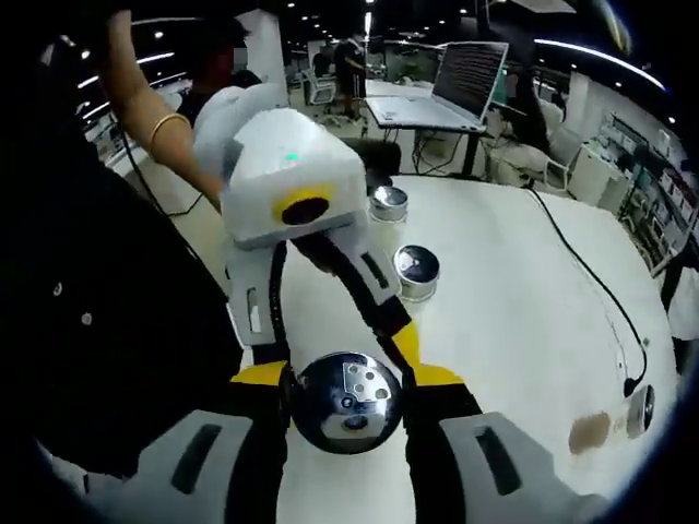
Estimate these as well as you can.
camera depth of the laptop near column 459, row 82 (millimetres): 439
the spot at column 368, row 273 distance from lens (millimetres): 147
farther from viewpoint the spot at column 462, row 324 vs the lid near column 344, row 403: spot at column 462, row 324
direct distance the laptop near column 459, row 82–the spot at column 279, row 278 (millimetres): 696
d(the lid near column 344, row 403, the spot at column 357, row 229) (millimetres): 104
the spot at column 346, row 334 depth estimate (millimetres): 242
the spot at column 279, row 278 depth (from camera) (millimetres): 133
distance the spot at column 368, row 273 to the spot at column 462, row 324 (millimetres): 167
